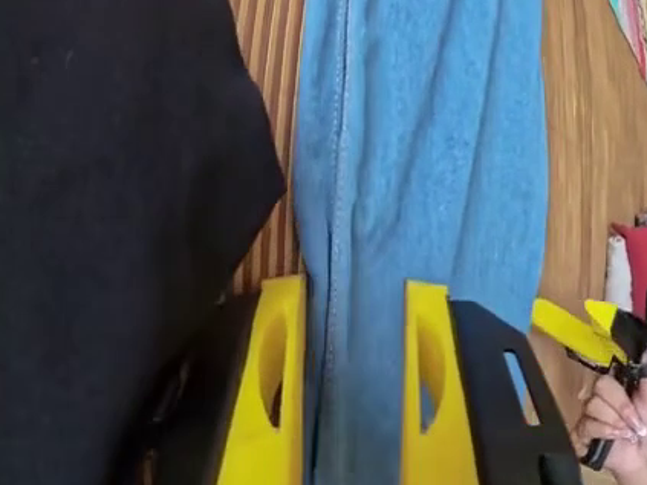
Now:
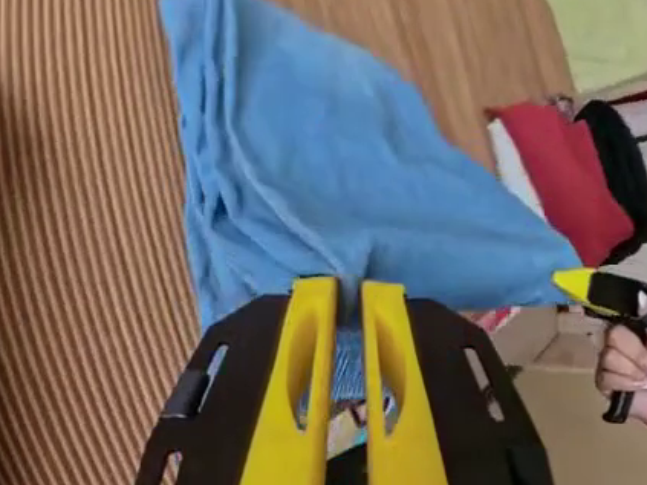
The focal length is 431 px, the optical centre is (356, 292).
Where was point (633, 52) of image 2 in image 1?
out of view
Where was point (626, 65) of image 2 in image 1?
out of view
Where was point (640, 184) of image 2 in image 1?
out of view
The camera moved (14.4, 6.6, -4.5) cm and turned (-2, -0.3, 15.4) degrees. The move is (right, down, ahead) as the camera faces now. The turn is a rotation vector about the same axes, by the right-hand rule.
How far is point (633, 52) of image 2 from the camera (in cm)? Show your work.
In image 1: out of view, so can't triangulate
Depth by eye ~ 149.3 cm
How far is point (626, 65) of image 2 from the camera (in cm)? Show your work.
In image 1: out of view, so can't triangulate
Depth by eye ~ 153.3 cm
